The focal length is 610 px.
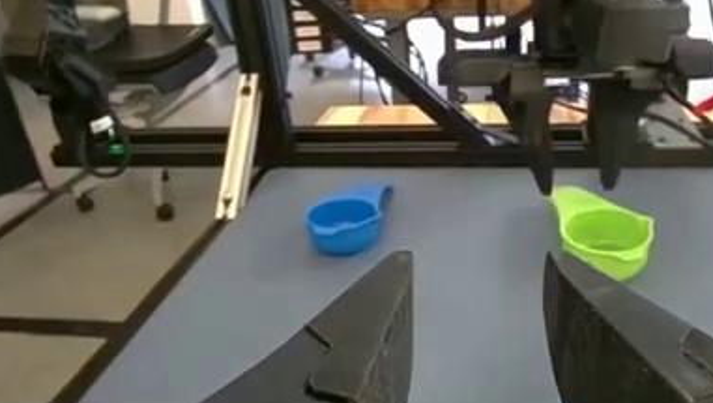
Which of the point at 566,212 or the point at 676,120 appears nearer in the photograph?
the point at 566,212

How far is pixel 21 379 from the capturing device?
5.771ft

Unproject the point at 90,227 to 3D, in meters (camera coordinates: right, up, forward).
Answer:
(-1.005, -0.097, 2.503)

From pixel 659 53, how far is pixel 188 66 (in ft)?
7.389

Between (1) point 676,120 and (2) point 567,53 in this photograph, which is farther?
(1) point 676,120

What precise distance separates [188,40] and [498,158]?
2.071 metres

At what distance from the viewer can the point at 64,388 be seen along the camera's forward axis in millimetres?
411

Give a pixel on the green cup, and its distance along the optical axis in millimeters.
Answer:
(605, 237), 432 millimeters

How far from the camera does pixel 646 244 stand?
39.5 centimetres

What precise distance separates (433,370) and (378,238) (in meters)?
0.160

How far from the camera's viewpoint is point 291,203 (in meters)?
0.599

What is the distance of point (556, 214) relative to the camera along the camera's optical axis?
19.86 inches

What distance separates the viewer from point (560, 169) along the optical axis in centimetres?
57.3

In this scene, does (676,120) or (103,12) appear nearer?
(676,120)

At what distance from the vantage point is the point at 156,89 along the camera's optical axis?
2.337 m

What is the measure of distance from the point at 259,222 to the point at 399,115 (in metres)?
0.245

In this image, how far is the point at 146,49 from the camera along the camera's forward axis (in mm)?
2384

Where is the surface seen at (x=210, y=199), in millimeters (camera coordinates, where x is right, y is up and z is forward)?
(-141, 3, 632)
